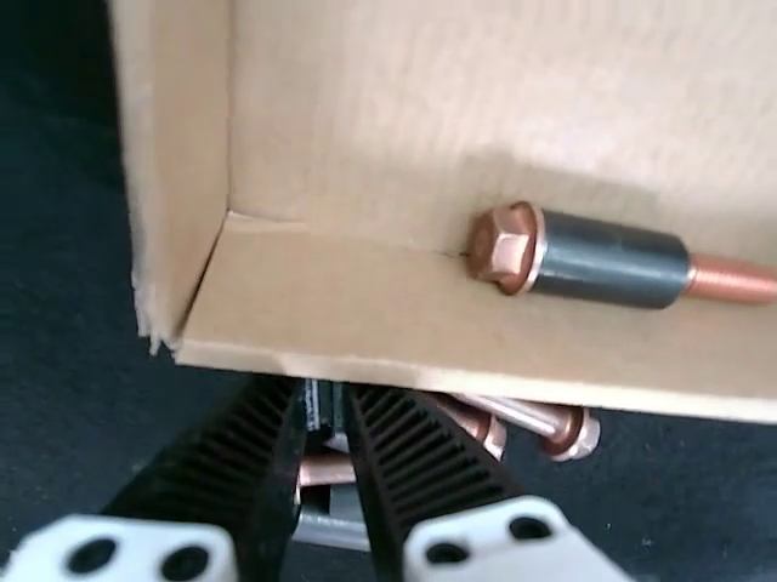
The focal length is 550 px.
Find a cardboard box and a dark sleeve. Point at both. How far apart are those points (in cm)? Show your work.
Cardboard box: at (364, 315), depth ≈ 11.8 cm
Dark sleeve: at (596, 261), depth ≈ 12.4 cm
Difference across the image ≈ 5.3 cm
Depth difference = 12.4 − 11.8 = 0.6 cm
Straight-line distance = √(difference across the image² + depth difference²) = √(5.3² + 0.6²) = 5.3 cm
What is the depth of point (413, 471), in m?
0.09
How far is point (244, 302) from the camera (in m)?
0.11
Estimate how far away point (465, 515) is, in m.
0.08
